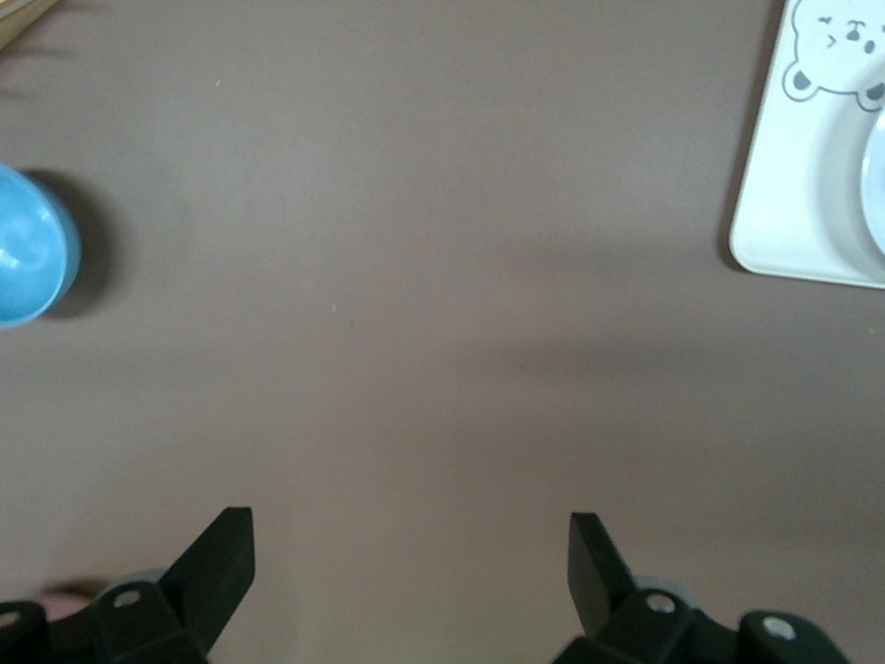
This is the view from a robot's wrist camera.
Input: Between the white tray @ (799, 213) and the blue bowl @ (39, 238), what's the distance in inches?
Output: 27.6 in
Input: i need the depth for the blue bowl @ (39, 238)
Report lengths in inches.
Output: 18.8 in
